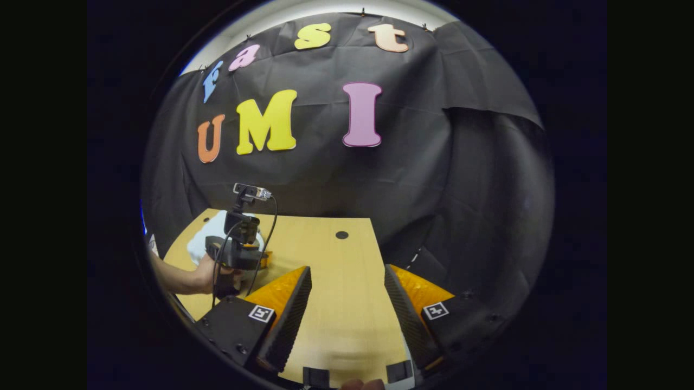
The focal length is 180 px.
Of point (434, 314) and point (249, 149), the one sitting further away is point (249, 149).
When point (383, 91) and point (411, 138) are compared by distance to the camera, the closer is point (383, 91).
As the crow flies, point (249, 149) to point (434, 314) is ninety-one centimetres.
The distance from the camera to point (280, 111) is sixty-four centimetres.
